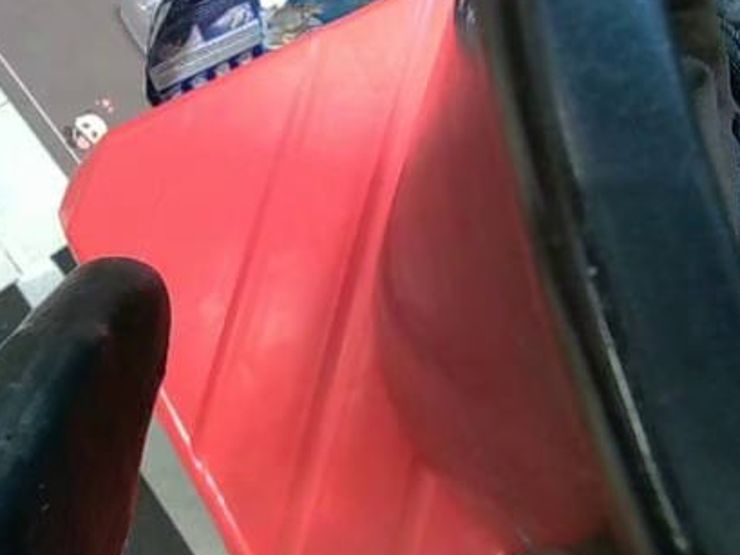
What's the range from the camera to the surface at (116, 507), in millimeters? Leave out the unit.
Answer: 77
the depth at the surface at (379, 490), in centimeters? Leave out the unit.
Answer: 32.6
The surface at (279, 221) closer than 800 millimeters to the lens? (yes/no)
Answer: yes
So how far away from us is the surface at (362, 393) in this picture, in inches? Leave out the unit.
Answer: 13.0
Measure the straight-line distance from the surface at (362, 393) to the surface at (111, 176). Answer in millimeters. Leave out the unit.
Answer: 157
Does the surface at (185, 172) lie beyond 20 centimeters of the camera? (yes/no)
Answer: yes
